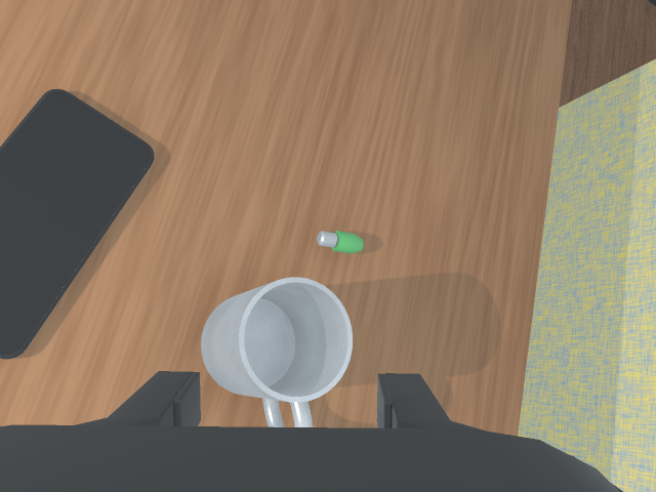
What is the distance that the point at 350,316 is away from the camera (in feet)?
1.393

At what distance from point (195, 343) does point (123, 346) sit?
0.146 ft

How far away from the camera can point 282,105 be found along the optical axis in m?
0.433

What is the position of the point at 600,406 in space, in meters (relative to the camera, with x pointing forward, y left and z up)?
(0.723, -0.350, -0.206)

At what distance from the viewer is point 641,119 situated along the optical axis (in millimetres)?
829

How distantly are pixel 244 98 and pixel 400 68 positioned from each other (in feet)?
0.499

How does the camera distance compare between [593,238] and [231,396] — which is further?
[593,238]

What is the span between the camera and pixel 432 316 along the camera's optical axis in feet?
1.502

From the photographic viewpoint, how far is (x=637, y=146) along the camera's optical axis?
81.8cm

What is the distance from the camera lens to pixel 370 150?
1.515 ft

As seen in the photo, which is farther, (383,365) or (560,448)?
(560,448)

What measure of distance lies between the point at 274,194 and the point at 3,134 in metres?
0.176

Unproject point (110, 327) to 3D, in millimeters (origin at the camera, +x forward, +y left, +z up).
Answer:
(349, 135, -51)

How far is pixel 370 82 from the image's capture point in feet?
1.558

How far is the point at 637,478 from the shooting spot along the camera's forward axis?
0.649m

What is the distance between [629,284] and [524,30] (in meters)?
0.379
